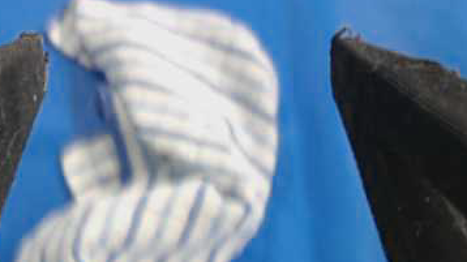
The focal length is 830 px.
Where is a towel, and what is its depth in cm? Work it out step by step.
Position in the image: (178, 149)
Edge pixels: (64, 149), (272, 180)
Span in pixels = √((272 − 64)² + (180 − 149)²) = 210 px
True span ≈ 12.2 cm
Depth = focal length × true span ÷ span in pixels = 830 × 12.2 ÷ 210 = 48.2 cm
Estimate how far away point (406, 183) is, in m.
0.135
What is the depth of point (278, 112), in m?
0.511
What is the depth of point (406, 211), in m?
0.131
